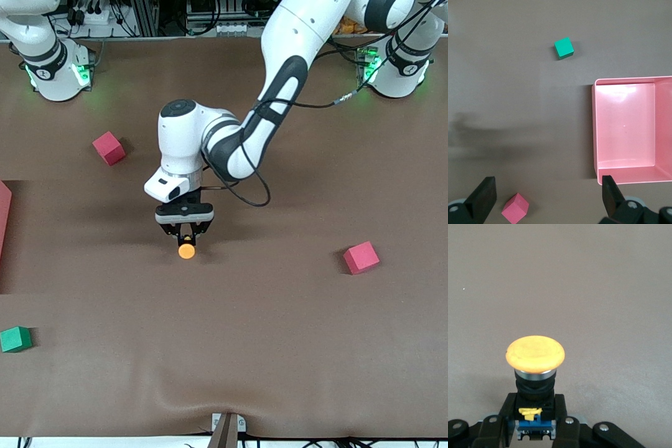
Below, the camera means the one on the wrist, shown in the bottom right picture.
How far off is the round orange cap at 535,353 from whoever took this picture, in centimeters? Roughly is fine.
12 cm
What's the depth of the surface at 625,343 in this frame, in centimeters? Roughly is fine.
27 cm
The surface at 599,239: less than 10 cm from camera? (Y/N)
N
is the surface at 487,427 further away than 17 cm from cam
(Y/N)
N
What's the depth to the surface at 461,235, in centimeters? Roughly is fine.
30 cm
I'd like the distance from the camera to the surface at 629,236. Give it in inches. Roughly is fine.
14 in
